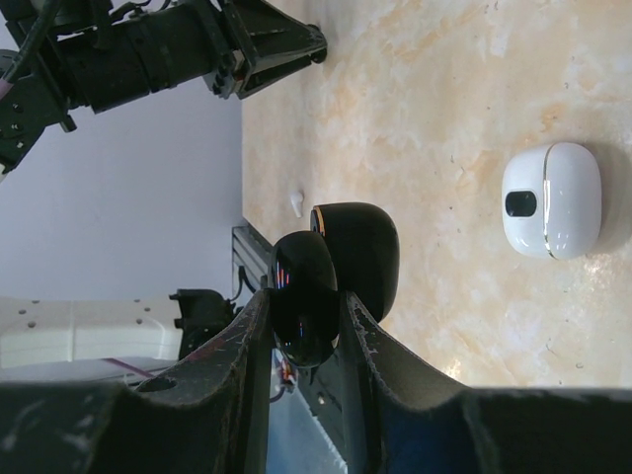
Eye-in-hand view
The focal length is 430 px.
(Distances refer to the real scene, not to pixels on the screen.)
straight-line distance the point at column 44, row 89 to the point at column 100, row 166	45 cm
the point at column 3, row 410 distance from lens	3 cm
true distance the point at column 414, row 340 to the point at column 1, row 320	40 cm
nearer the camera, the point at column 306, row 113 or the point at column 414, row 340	The point at column 414, row 340
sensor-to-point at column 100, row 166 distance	72 cm
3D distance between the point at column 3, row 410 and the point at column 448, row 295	28 cm
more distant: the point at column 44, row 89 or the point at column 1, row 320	The point at column 1, row 320
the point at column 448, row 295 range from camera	29 cm
